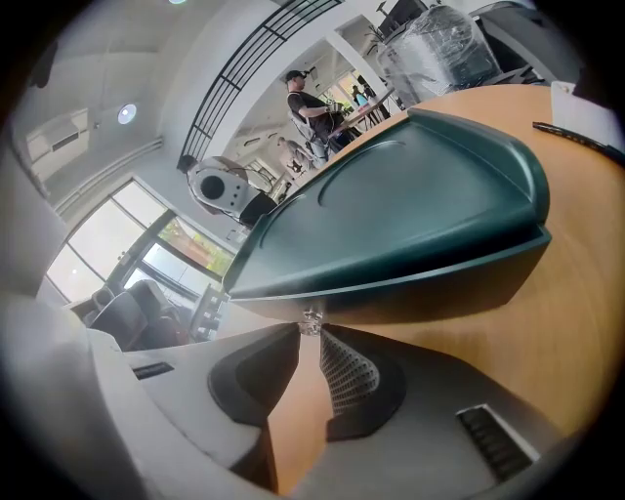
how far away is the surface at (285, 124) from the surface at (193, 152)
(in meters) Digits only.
4.88
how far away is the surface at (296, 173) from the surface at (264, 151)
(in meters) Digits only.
2.30
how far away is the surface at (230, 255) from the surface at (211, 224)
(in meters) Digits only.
1.39
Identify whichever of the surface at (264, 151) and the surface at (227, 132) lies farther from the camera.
surface at (264, 151)
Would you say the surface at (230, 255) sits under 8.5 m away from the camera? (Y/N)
Y.
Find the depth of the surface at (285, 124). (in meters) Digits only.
6.41
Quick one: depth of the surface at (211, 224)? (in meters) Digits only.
4.78
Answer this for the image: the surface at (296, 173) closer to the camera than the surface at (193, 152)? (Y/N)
N.
